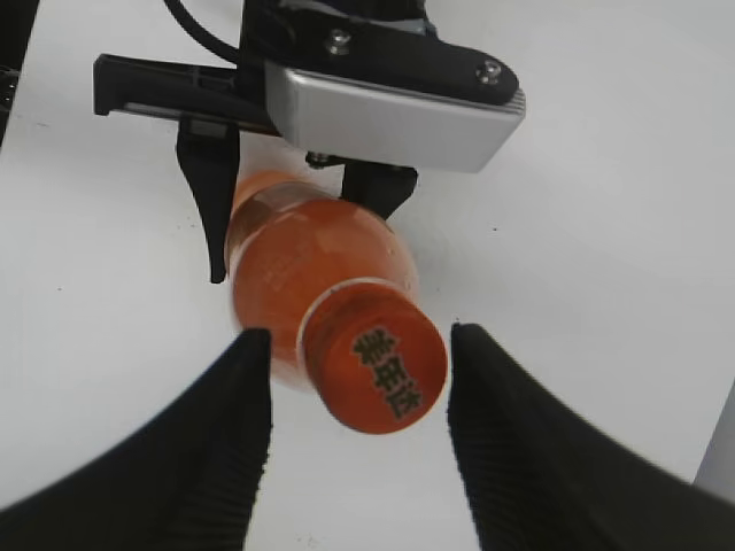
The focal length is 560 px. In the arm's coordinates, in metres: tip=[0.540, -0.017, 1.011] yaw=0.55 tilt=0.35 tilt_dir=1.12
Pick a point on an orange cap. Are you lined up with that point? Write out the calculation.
Orange cap: at (373, 350)
Where the gripper would land: (364, 372)
Offset right in the image ≈ -0.001 m
Offset up in the image ≈ 0.009 m
Image right, in the arm's axes = (cos(yaw), sin(yaw)) = (cos(0.55), sin(0.55)) = (0.853, 0.523)
Image up, in the arm's axes = (-sin(yaw), cos(yaw)) = (-0.523, 0.853)
Move = offset right × image right + offset up × image up = -0.001 × (0.853, 0.523) + 0.009 × (-0.523, 0.853) = (-0.006, 0.007) m
Goal = tip + move = (0.540, -0.017) + (-0.006, 0.007) = (0.534, -0.010) m
Distance to move = √((-0.006)² + 0.007²) = 0.009 m
Lined up (within 0.02 m)? 0.009 < 0.02, so yes
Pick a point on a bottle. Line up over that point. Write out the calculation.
Bottle: at (323, 276)
Where the gripper would land: (364, 372)
Offset right in the image ≈ -0.004 m
Offset up in the image ≈ 0.017 m
Image right, in the arm's axes = (cos(yaw), sin(yaw)) = (cos(0.55), sin(0.55)) = (0.853, 0.523)
Image up, in the arm's axes = (-sin(yaw), cos(yaw)) = (-0.523, 0.853)
Move = offset right × image right + offset up × image up = -0.004 × (0.853, 0.523) + 0.017 × (-0.523, 0.853) = (-0.012, 0.012) m
Goal = tip + move = (0.540, -0.017) + (-0.012, 0.012) = (0.528, -0.005) m
Distance to move = √((-0.012)² + 0.012²) = 0.017 m
Lined up before moving (within 0.02 m)? 0.017 < 0.02, so yes
